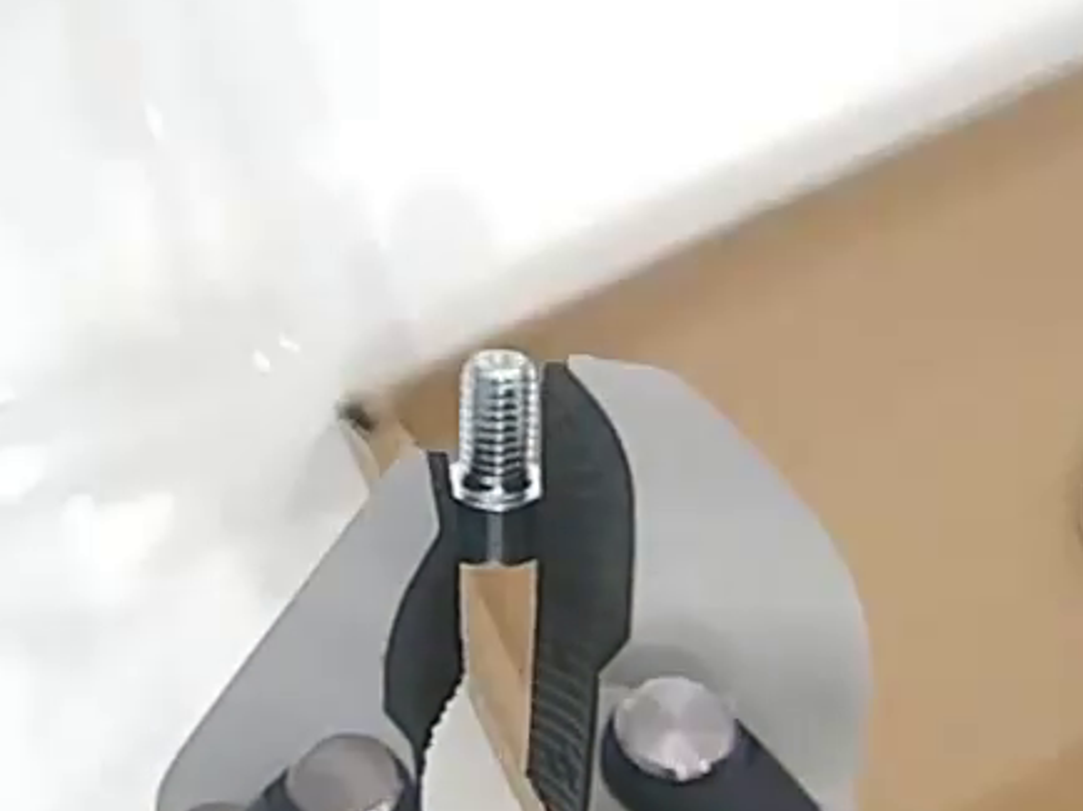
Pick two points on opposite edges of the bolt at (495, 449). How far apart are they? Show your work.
Real size ≈ 1.6 cm
Endpoints: (495, 350), (495, 510)
Size in the image = 510 − 350 = 160 px
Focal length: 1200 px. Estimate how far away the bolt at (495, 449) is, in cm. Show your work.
Distance = focal length × real size ÷ size in the image = 1200 × 1.6 ÷ 160 = 12.0 cm
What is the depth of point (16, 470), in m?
0.256
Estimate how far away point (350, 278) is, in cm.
26.8
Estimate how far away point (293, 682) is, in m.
0.095
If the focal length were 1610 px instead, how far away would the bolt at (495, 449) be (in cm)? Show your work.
Distance = focal length × real size ÷ size in the image = 1610 × 1.6 ÷ 160 = 16.1 cm
